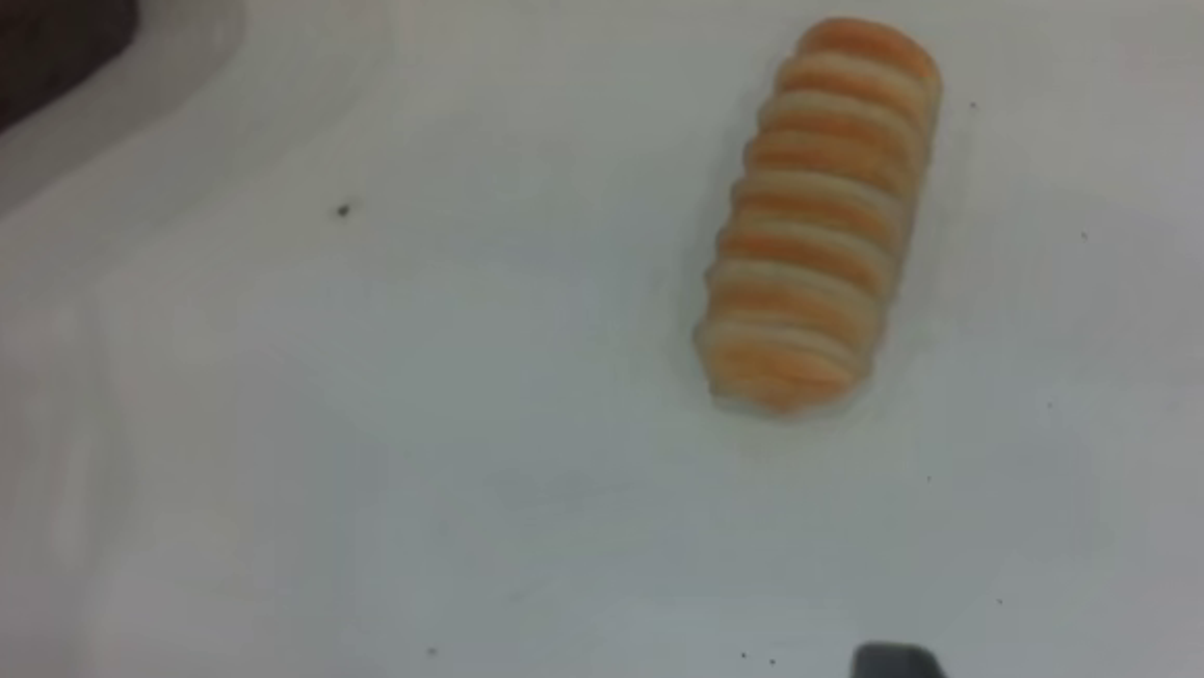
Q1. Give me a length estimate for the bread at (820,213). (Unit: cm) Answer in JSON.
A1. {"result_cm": 14.4}

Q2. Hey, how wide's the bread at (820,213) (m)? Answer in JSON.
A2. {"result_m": 0.064}

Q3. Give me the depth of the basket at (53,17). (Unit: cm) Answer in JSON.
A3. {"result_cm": 46.3}

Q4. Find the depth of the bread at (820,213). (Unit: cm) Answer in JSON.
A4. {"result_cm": 42.5}

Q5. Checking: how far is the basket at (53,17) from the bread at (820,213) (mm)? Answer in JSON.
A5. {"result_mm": 286}

